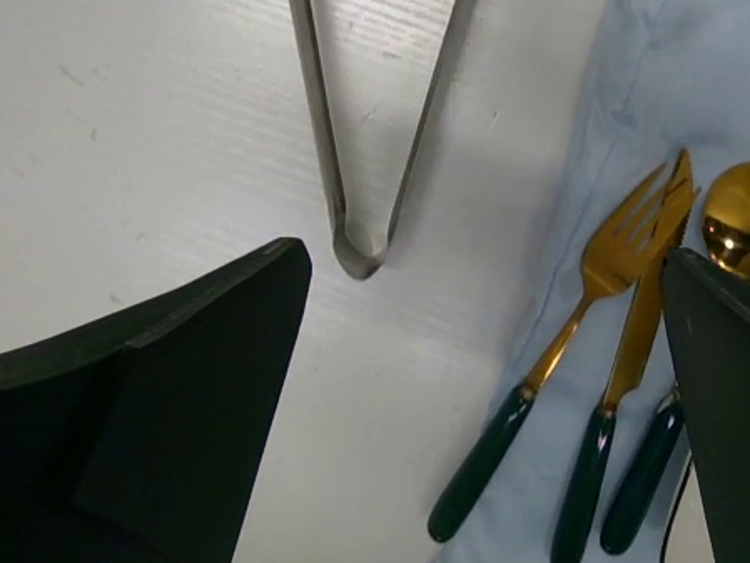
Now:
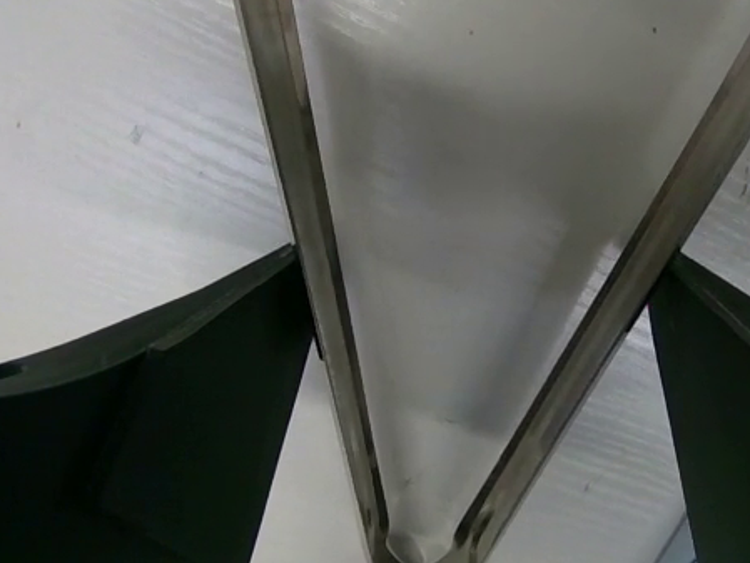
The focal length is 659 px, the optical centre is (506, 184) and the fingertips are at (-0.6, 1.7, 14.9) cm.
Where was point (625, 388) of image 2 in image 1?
[498, 37]
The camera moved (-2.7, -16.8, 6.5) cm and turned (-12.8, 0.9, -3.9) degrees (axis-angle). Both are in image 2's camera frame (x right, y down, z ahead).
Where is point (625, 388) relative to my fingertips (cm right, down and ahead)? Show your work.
Match in image 1: (498, 37)
Lens distortion: small
Corrected for the turn = (498, 37) rotated by (12.8, -0.9, 3.9) degrees = (503, -129)
Shift in y = -129 − 388 = -517 px
Pixels from centre = -129 − 184 = -313 px
Depth = (focal length × move down − pixels from centre × move ahead) ÷ shift = (659 × (-16.8) − (-313) × 6.5) ÷ (-517) = (-11071.2 − (-2034.5)) ÷ (-517) = -9036.7 ÷ (-517) = 17.5 cm
Right of the camera = (x − centre x) × depth ÷ focal length = (625 − 506) × 17.5 ÷ 659 = 3.2 cm
Down from the camera = (y − centre y) × depth ÷ focal length = (388 − 184) × 17.5 ÷ 659 = 5.4 cm
Offset = (right, down, depth) − fingertips = (3.2, 5.4, 17.5) − (-0.6, 1.7, 14.9) = (3.8, 3.7, 2.6) cm
If I closed now, would that point be between the fingertips? no
